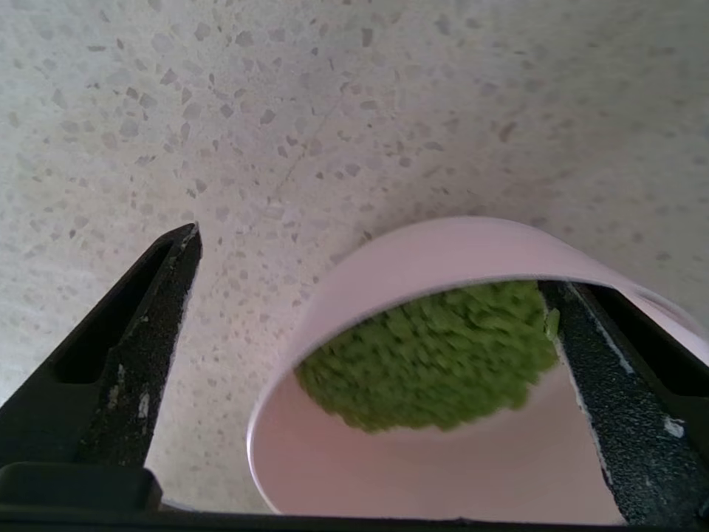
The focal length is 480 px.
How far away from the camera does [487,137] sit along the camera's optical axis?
130mm

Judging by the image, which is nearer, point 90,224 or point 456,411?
point 90,224

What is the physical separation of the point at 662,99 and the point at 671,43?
0.53 inches

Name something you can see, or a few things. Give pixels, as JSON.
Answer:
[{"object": "bowl", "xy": [444, 252]}]

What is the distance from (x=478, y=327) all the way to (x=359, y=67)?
0.091 metres

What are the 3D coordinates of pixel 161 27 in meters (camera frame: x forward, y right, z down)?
(0.108, -0.044, -0.055)

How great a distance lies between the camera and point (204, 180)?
13.0cm

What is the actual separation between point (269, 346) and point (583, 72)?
4.82 inches

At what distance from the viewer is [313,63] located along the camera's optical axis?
0.116 metres

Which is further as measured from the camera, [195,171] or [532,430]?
[532,430]

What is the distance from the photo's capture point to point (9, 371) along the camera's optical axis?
16.5cm

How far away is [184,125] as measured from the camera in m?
0.121

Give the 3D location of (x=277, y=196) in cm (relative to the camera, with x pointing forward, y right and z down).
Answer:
(13.4, -2.2, -1.9)

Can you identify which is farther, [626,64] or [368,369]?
[368,369]

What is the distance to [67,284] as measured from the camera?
146 millimetres

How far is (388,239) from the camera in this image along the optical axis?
0.468ft

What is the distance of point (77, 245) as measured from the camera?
0.453ft

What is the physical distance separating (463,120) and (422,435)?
12.6 cm
